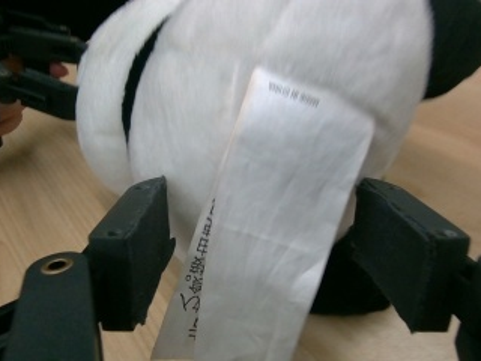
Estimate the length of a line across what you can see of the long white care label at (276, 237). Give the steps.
True size ~ 4.1 cm
Endpoints: (203, 211), (326, 256)
Apparent size = sqrt((326 - 203)**2 + (256 - 211)**2) = 131 px
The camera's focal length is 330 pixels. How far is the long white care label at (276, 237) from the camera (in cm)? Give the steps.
Distance from the camera = focal length * true size / apparent size = 330 * 4.1 / 131 = 10.3 cm
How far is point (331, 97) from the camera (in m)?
0.10
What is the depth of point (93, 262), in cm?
6.9
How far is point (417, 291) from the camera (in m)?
0.07
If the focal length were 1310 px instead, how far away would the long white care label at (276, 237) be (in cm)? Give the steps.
Distance from the camera = focal length * true size / apparent size = 1310 * 4.1 / 131 = 41.0 cm
